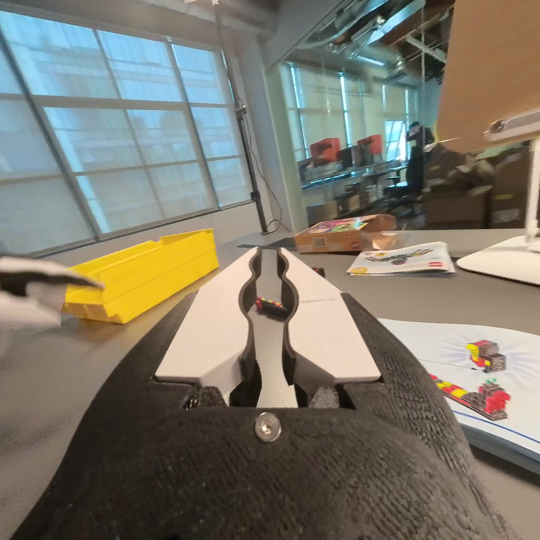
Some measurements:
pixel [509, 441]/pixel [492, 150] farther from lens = pixel [492, 150]
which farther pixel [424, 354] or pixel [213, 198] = pixel [213, 198]
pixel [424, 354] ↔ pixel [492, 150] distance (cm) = 579.6
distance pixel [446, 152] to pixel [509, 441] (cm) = 417.7
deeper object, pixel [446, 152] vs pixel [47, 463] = pixel [446, 152]
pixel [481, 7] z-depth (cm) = 27.3
